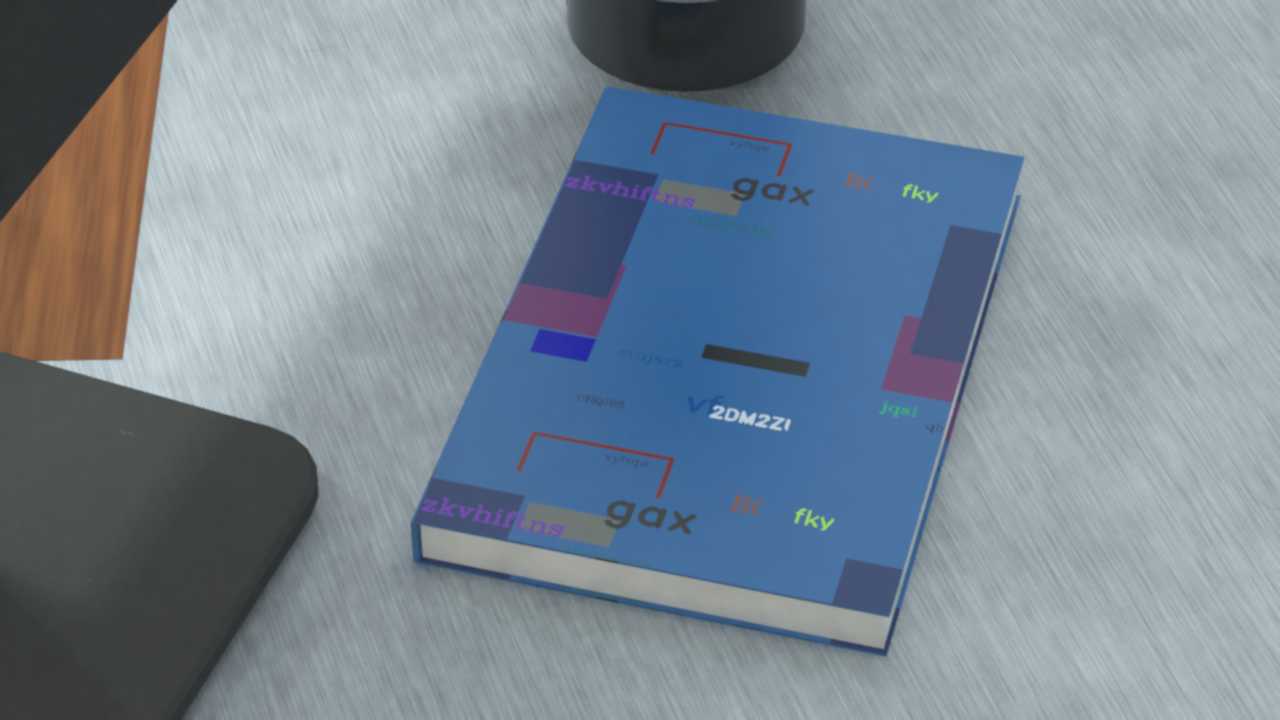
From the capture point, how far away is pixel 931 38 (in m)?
1.207

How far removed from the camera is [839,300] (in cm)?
107.7

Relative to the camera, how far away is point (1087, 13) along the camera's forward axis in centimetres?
121.7

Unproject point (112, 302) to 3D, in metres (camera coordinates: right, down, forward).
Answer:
(-0.176, -0.019, 1.105)

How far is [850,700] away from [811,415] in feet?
0.339

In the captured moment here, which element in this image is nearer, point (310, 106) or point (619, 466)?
point (619, 466)

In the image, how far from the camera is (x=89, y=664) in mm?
976

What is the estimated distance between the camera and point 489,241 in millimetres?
1127

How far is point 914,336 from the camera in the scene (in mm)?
1065

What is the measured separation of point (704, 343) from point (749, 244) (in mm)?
50

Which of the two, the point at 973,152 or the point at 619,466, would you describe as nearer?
the point at 619,466

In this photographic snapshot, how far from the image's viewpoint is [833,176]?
1122 mm

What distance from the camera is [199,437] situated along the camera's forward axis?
1045 millimetres

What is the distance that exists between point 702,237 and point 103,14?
0.221m

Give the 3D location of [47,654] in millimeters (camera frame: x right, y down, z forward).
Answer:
(-175, 87, 979)

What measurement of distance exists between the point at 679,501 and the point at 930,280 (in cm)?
13.0

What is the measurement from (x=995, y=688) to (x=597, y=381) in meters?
0.165

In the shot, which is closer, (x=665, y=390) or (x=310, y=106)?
(x=665, y=390)

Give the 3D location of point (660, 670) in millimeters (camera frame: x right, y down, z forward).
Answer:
(6, 93, 987)

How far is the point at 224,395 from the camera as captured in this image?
107.3cm

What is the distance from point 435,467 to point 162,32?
26.6 cm
